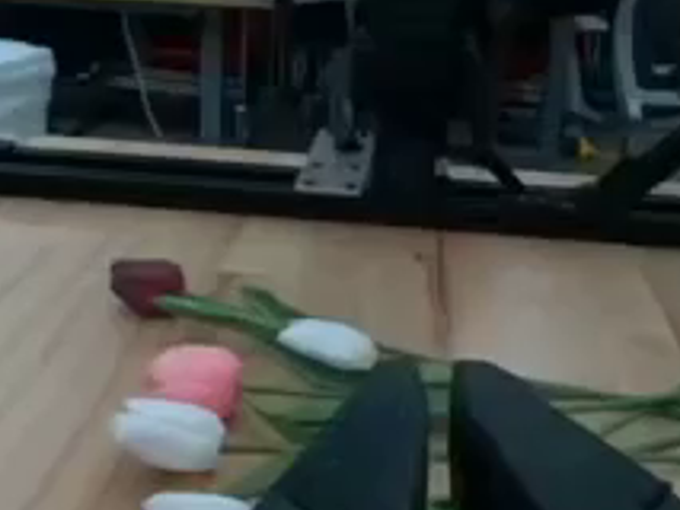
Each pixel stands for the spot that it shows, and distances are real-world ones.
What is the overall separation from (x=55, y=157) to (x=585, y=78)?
2.78 meters

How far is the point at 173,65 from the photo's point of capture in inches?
144.42

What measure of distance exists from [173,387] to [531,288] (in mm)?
283

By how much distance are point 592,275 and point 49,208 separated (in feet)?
1.30

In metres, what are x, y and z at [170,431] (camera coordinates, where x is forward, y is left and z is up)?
(0.436, 0.071, -0.074)

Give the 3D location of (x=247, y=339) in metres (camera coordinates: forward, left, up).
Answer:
(0.581, 0.052, -0.047)

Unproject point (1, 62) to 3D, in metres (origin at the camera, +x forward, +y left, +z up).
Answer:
(2.577, 0.844, 0.483)

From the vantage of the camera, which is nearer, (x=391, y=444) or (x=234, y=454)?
(x=391, y=444)

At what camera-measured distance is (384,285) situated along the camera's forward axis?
26.14 inches

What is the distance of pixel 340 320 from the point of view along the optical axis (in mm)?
611

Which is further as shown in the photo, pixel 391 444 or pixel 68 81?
pixel 68 81

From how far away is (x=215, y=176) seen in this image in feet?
2.70

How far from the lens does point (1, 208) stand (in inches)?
30.19

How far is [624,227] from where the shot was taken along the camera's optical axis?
30.20 inches

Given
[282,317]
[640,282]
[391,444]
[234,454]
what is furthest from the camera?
[640,282]

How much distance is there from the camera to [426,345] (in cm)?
58.4

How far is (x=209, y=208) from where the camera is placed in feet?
2.59

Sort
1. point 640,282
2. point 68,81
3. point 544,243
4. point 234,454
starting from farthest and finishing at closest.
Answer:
point 68,81
point 544,243
point 640,282
point 234,454

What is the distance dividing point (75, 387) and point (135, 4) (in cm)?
244.2

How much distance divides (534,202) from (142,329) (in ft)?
1.08

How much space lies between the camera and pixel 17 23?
10.738 feet

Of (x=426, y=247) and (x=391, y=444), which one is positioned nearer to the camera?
(x=391, y=444)

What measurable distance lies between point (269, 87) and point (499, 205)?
9.838 feet
